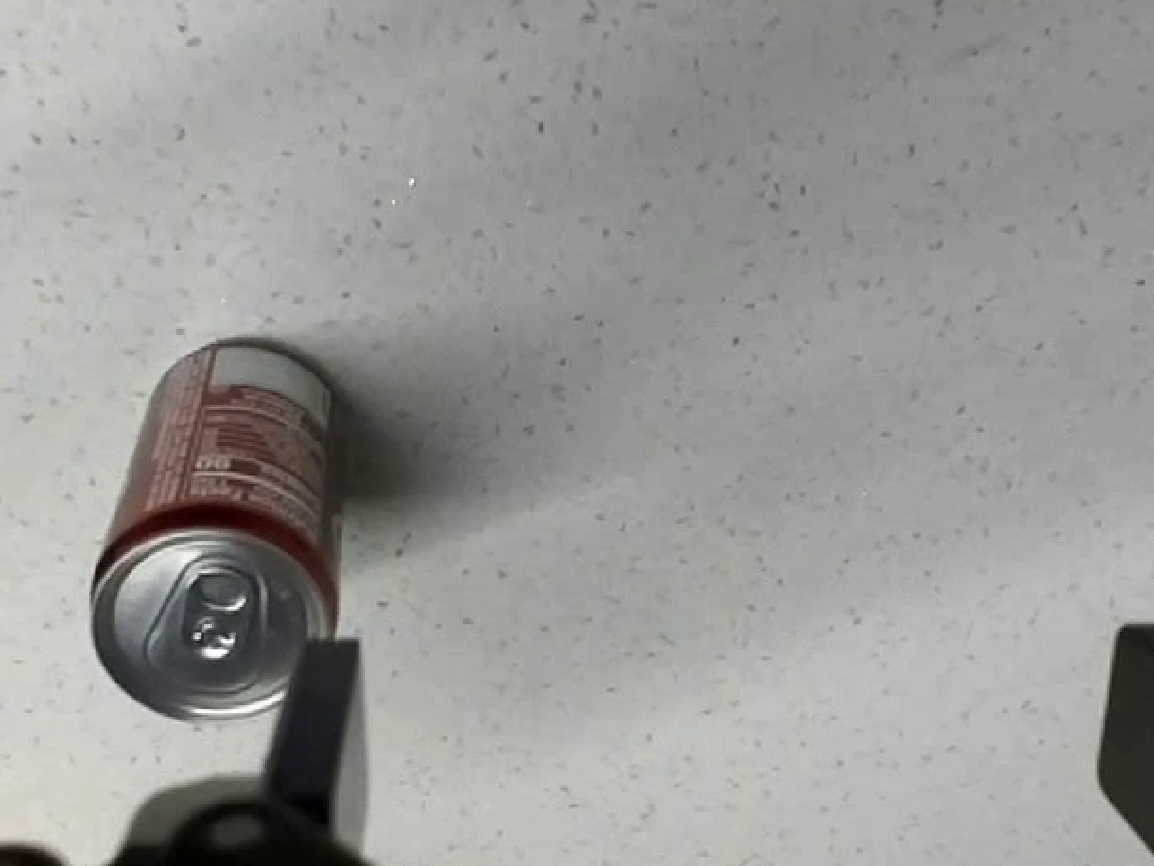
(1) How much jaw opening does the can require?
[a] 8.7 centimetres [b] 3.1 centimetres [c] 5.2 centimetres
Solution: [c] 5.2 centimetres
